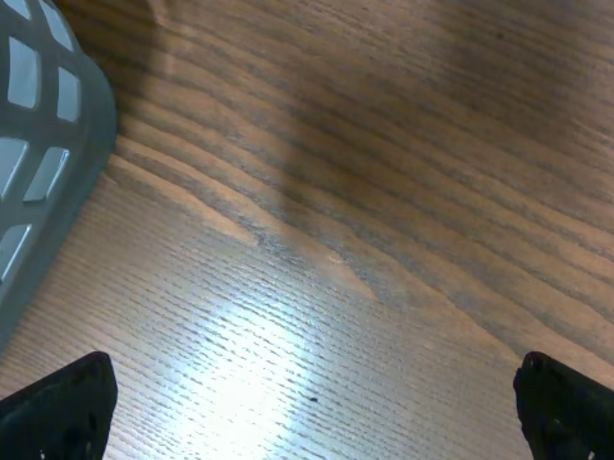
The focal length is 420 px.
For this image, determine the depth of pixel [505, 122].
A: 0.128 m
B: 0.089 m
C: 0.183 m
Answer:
C: 0.183 m
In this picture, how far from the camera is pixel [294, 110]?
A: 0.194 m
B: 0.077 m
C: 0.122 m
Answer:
A: 0.194 m
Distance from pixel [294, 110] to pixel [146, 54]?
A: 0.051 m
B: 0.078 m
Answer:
B: 0.078 m
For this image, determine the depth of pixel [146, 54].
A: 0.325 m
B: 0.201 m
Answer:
B: 0.201 m
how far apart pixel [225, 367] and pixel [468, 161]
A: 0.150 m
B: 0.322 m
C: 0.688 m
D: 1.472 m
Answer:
A: 0.150 m
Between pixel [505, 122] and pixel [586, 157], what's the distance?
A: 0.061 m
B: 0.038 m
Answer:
B: 0.038 m
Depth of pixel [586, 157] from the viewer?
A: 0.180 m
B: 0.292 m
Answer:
A: 0.180 m
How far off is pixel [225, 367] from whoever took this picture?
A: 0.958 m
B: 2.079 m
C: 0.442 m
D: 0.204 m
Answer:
D: 0.204 m
